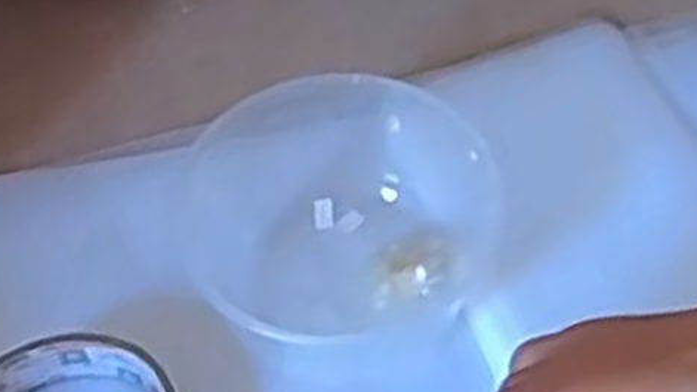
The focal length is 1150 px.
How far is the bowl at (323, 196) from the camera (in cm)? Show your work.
Edges: (184, 212), (501, 212)
True span ~ 11.9 cm
Apparent span = 501 - 184 = 317 px
Distance from the camera = focal length * true span / apparent span = 1150 * 11.9 / 317 = 43.2 cm
